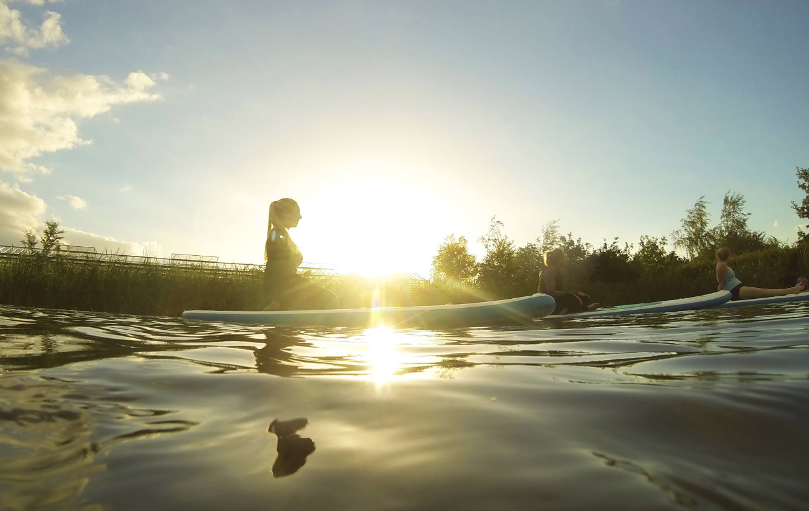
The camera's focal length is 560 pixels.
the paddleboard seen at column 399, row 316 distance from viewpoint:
4.75 m
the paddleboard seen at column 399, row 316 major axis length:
3.19 m
